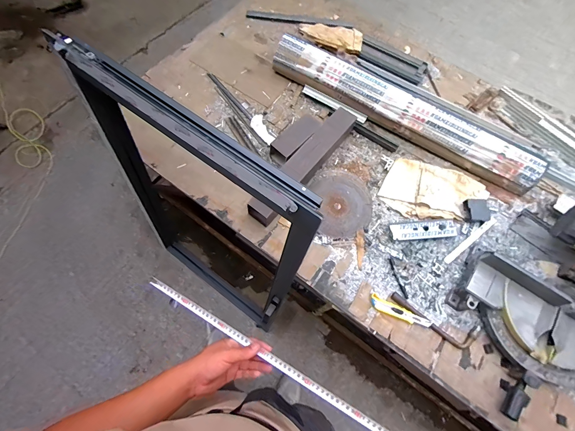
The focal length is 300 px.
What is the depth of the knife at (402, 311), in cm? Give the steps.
Opposite edges: (370, 296), (430, 327)
Actual size parallel to the image plane ≈ 20.0 cm
Size in the image = √((430 - 370)² + (327 - 296)²) = 68 px
Distance from the camera = focal length · actual size / size in the image = 300 · 20.0 / 68 = 88.2 cm
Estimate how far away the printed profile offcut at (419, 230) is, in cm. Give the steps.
Opposite edges: (391, 232), (457, 227)
Actual size parallel to the image plane ≈ 22.0 cm
Size in the image = √((457 - 391)² + (232 - 227)²) = 66 px
Distance from the camera = focal length · actual size / size in the image = 300 · 22.0 / 66 = 100.0 cm
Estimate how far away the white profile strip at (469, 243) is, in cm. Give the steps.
Opposite edges: (444, 263), (494, 218)
Actual size parallel to the image plane ≈ 22.0 cm
Size in the image = √((494 - 444)² + (263 - 218)²) = 67 px
Distance from the camera = focal length · actual size / size in the image = 300 · 22.0 / 67 = 98.5 cm
